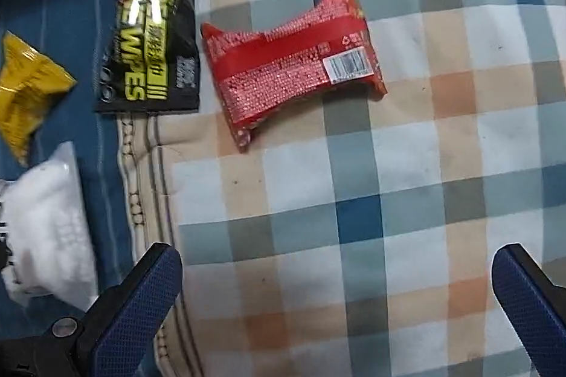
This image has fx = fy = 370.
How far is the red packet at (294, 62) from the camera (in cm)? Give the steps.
True span ≈ 10.2 cm
Opposite edges: (216, 90), (370, 37)
Span in the image = √((370 − 216)² + (90 − 37)²) = 163 px
Depth = focal length × true span ÷ span in the image = 370 × 10.2 ÷ 163 = 23.2 cm
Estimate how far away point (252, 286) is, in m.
0.241
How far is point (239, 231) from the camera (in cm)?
24.2
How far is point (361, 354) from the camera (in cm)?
24.2
